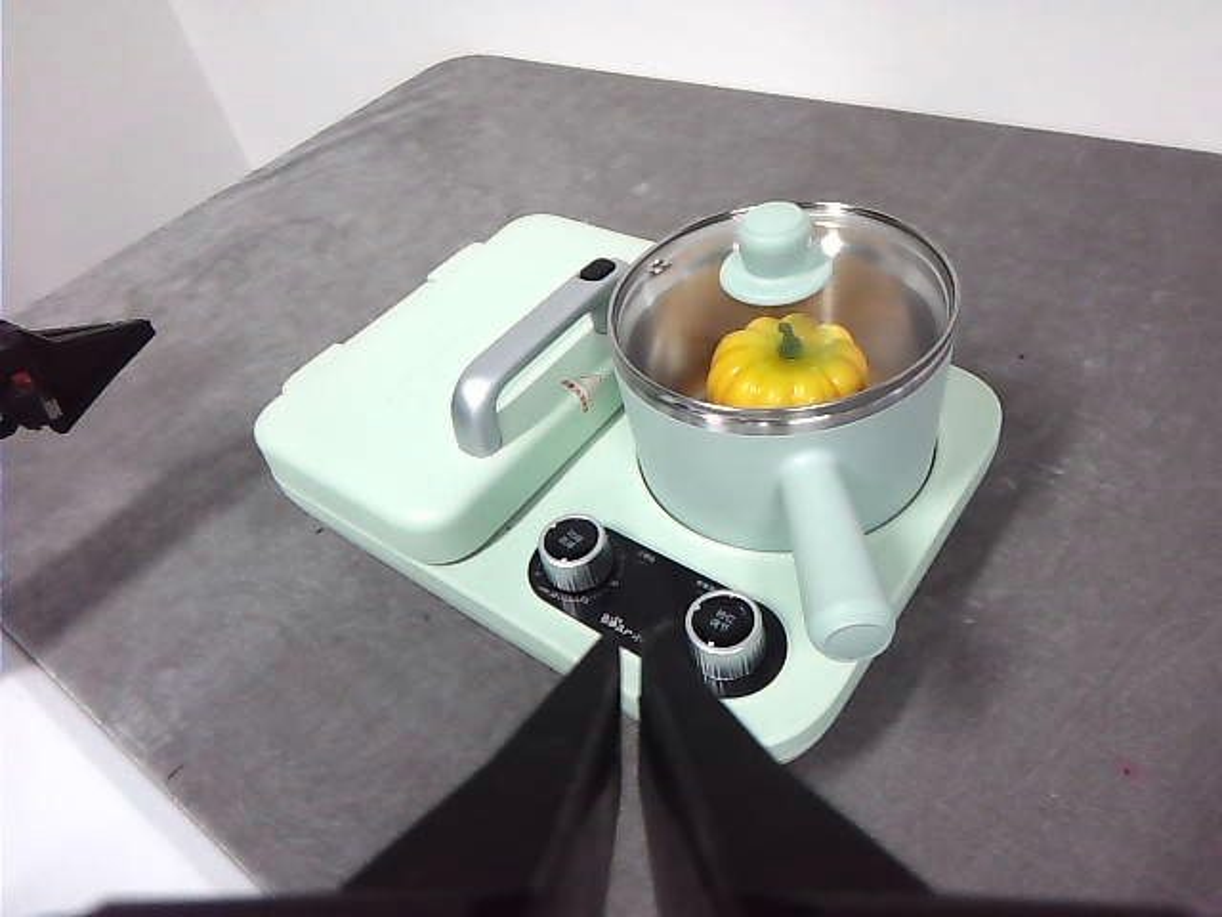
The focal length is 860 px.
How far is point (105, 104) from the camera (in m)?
1.298
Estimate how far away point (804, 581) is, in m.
0.324
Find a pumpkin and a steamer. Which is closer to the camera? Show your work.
Pumpkin: at (787, 365), depth ≈ 41.7 cm
Steamer: at (764, 469), depth ≈ 36.2 cm
Depths: 36.2 < 41.7
Closer to the camera: steamer
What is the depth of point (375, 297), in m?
0.723
